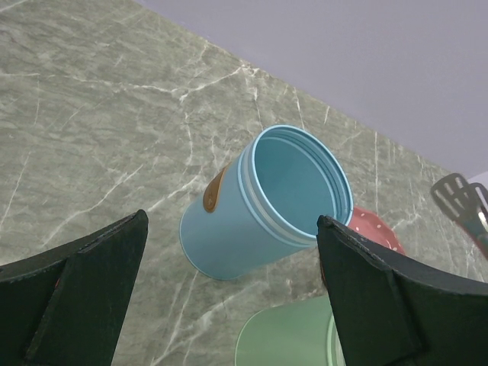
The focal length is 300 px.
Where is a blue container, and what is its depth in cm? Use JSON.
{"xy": [285, 181], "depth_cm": 32.0}
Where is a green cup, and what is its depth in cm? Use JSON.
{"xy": [295, 333], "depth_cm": 24.4}
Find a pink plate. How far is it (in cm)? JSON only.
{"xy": [367, 223], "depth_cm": 50.2}
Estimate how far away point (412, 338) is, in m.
0.07
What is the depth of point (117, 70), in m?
0.39
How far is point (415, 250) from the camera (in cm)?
56.6
